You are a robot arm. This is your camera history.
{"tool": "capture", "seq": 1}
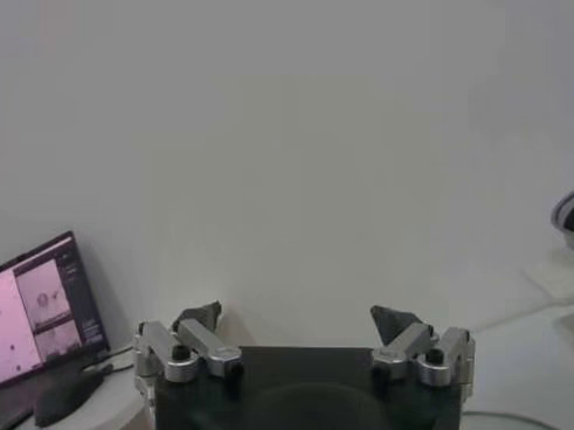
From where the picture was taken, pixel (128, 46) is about 0.717 metres away.
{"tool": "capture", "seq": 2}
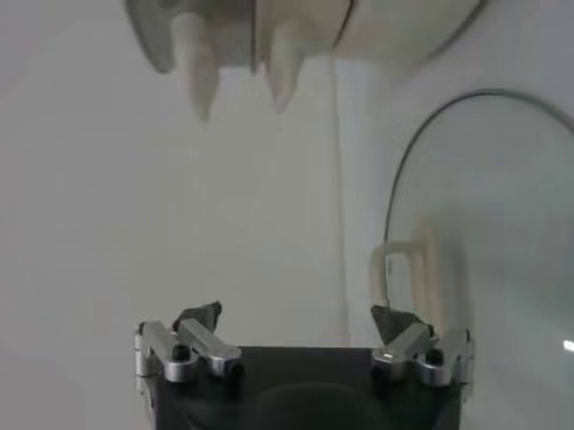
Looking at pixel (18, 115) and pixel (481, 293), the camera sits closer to pixel (481, 293).
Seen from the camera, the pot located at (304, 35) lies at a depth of 0.240 metres.
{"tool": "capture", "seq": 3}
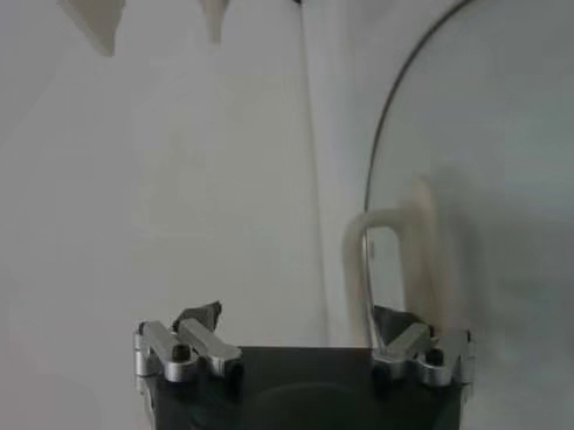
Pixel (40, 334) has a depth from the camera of 0.471 metres.
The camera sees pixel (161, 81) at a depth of 0.493 metres.
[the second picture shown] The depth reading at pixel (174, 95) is 0.578 metres.
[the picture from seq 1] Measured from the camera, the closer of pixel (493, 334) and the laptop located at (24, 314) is pixel (493, 334).
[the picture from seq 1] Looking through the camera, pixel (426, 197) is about 0.627 metres away.
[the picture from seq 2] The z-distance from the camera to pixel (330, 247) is 0.594 metres.
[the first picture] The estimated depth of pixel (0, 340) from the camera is 0.827 metres.
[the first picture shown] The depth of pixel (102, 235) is 0.777 metres.
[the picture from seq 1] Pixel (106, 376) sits 0.570 metres from the camera.
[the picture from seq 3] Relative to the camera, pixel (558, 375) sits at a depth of 0.162 metres.
